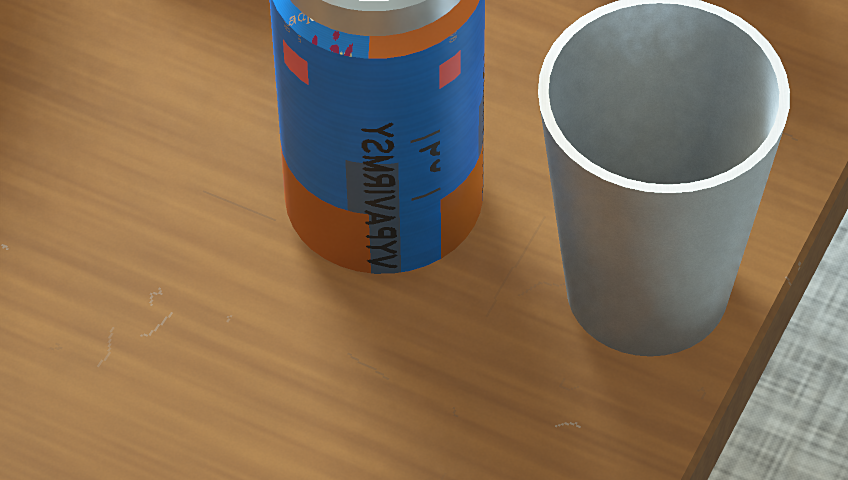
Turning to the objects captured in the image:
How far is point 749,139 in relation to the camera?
950 mm

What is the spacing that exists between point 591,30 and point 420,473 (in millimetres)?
143

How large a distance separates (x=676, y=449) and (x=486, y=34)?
17.1 centimetres

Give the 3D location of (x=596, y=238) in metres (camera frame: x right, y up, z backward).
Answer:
(0.050, 0.000, -0.931)

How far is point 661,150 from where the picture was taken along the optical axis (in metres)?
0.982

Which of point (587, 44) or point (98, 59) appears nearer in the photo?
point (587, 44)

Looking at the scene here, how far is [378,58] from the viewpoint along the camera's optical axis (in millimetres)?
907

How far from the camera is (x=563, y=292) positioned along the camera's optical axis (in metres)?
0.997

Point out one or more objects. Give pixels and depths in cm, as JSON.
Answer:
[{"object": "cup", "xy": [658, 127], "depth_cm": 97.4}]

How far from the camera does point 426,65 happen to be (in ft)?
3.003

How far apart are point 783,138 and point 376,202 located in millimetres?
148

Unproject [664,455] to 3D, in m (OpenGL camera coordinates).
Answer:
(0.072, -0.065, -0.962)

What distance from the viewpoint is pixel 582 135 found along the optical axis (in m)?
0.963

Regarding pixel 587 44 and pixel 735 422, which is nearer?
pixel 587 44

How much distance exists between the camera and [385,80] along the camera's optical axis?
91.5 cm

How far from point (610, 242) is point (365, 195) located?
81mm

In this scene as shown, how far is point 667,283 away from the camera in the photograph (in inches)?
37.08
